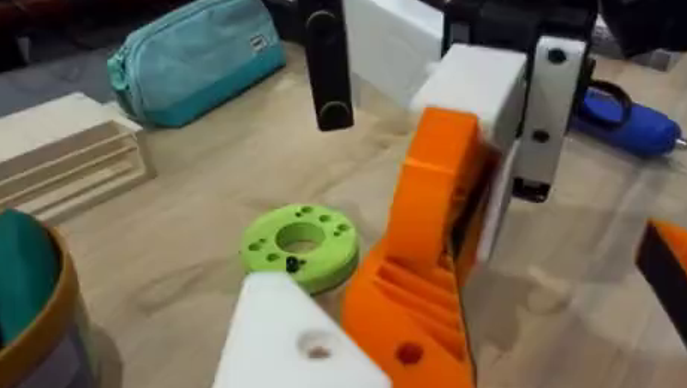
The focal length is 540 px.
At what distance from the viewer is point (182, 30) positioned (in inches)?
23.75

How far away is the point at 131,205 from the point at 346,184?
188 millimetres

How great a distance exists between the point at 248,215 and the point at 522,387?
26.3 centimetres

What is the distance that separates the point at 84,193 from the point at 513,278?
1.209 feet

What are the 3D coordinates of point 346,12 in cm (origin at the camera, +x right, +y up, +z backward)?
(0.2, 10.6, -32.4)

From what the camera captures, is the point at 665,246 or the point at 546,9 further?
the point at 546,9

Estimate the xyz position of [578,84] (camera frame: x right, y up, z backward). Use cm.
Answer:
(9.9, 4.6, -22.3)

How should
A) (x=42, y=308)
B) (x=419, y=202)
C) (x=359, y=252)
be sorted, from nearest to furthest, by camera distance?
(x=419, y=202) < (x=42, y=308) < (x=359, y=252)

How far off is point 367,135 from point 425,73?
0.300 m

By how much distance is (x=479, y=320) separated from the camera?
1.212 ft

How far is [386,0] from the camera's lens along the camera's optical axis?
29.7 cm

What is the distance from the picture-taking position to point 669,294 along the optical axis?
5.69 inches

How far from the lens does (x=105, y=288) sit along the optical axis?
40.6 centimetres

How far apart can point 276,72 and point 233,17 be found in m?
0.087

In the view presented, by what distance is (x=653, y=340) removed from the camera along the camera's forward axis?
0.349 metres

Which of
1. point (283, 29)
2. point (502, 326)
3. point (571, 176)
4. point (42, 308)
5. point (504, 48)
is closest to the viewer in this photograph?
point (504, 48)

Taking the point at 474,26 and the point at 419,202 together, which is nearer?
the point at 419,202

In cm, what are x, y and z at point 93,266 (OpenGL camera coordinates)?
(-18.8, -5.5, -42.6)

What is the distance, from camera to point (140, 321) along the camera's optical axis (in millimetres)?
379

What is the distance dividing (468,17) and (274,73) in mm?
506

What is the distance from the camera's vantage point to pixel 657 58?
71.0cm

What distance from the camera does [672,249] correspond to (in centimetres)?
14.3

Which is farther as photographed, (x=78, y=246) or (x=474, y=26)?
(x=78, y=246)
